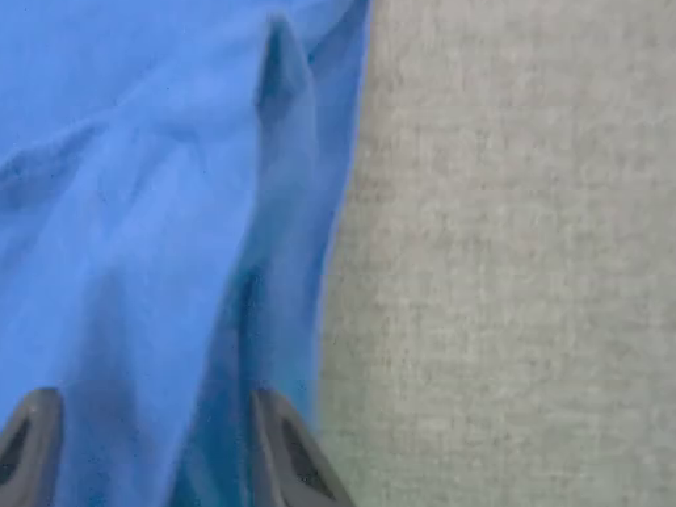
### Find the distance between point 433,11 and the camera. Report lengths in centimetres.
Roughly 15.4 centimetres

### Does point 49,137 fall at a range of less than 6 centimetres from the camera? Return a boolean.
False

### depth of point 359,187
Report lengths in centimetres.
Roughly 14.2 centimetres

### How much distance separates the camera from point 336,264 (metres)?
Roughly 0.137 metres

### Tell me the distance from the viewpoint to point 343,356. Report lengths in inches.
Roughly 5.2 inches

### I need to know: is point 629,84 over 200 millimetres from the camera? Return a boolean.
False

